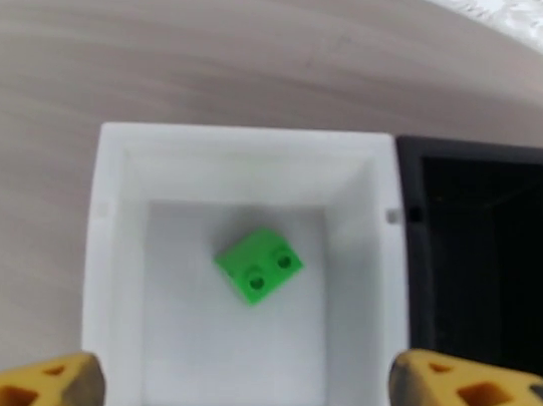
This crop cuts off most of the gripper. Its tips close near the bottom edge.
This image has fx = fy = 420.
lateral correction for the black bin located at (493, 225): right
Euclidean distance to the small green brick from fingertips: 10.6 cm
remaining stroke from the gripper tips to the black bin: 13.7 cm
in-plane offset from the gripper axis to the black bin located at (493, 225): right by 16.7 cm and down by 5.4 cm
